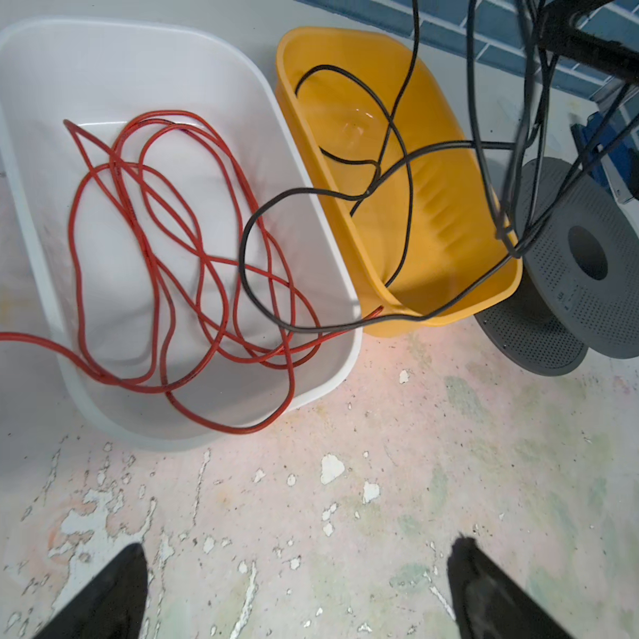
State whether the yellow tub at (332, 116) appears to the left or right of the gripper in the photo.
right
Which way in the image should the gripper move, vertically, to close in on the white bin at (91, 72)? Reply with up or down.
up
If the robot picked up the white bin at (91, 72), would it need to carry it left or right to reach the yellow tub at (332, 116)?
right
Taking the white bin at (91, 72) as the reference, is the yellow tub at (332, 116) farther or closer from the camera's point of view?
farther
